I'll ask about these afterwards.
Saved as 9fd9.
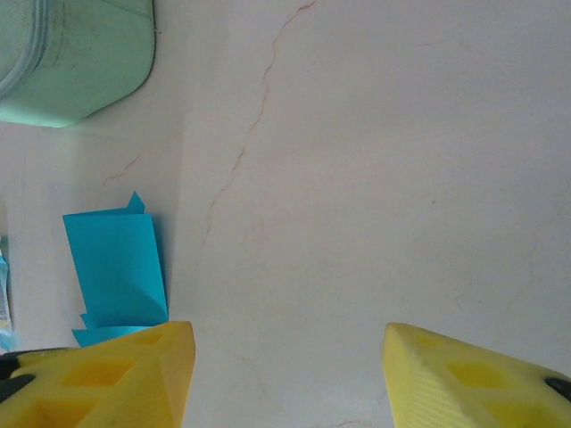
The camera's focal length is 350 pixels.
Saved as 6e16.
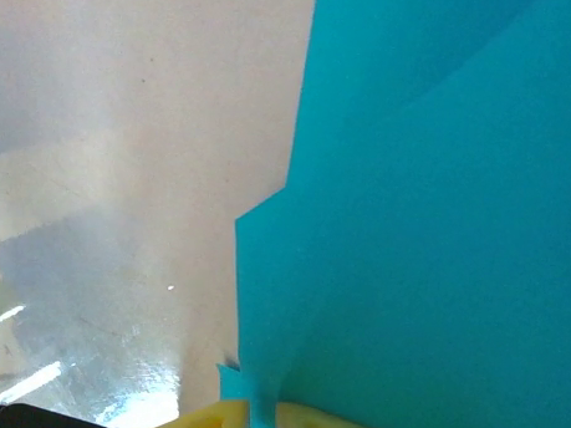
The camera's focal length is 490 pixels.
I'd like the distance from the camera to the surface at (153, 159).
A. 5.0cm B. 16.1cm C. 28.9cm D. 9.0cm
D. 9.0cm

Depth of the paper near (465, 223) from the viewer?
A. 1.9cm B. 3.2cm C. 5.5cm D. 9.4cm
C. 5.5cm

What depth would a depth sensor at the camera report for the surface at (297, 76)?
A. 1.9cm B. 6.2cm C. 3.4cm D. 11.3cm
B. 6.2cm

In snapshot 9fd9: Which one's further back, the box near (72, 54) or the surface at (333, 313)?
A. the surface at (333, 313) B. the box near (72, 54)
B. the box near (72, 54)

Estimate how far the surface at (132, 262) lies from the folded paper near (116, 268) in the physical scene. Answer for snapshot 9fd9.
1.9cm

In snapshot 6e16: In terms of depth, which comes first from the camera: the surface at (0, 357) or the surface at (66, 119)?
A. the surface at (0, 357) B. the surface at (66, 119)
B. the surface at (66, 119)

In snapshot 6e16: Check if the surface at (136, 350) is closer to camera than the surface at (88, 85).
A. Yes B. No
B. No

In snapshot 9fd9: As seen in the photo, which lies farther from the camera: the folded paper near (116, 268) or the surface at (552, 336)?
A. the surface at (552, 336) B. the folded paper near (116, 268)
B. the folded paper near (116, 268)

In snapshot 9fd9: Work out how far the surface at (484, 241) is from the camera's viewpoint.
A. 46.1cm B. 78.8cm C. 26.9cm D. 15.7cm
D. 15.7cm

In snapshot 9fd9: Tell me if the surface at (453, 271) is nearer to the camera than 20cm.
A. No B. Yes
B. Yes

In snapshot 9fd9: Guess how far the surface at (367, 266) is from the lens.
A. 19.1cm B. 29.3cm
A. 19.1cm

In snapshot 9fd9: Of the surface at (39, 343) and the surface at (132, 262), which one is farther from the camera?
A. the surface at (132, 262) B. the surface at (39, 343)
B. the surface at (39, 343)

